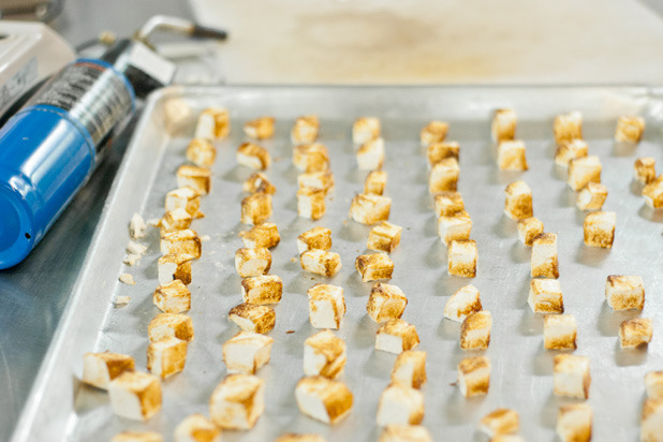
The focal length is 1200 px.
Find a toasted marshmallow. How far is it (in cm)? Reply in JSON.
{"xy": [323, 399], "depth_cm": 61.7}
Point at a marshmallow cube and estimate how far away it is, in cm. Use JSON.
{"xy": [237, 402], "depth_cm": 61.5}
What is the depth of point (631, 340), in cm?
66.5
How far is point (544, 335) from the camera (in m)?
0.671
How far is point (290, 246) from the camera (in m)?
0.767
